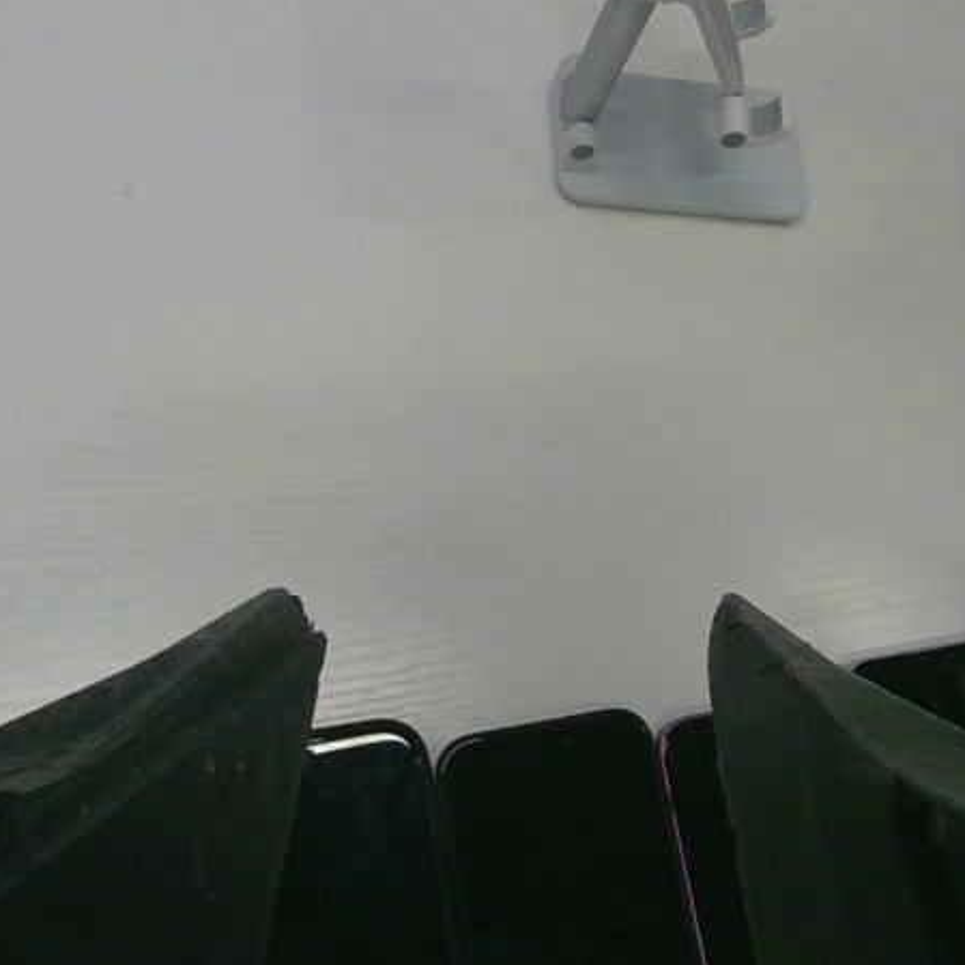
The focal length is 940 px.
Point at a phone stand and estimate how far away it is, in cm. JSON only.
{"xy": [673, 147], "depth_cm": 38.8}
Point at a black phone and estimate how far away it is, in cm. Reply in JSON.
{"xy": [693, 761], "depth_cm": 30.4}
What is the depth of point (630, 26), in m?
0.320
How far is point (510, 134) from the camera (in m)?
0.381
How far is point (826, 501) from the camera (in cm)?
35.6
